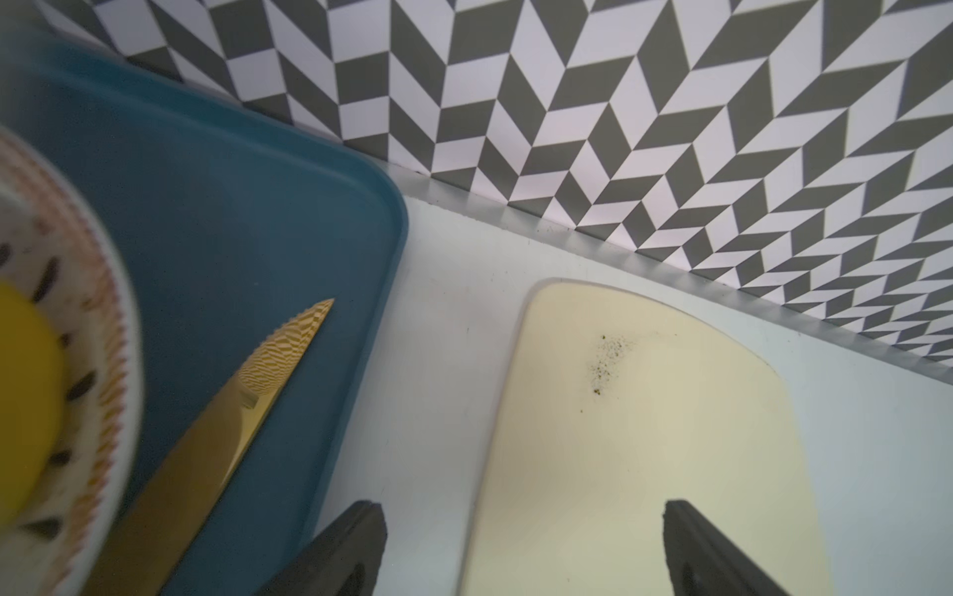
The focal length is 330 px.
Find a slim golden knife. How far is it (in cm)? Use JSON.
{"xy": [222, 438], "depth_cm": 12.7}
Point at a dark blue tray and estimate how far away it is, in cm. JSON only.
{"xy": [232, 217], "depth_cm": 16.5}
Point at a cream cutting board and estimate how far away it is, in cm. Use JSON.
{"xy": [644, 438], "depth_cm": 19.1}
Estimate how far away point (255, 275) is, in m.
0.16
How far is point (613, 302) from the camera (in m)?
0.23
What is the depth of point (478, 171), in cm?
21.9
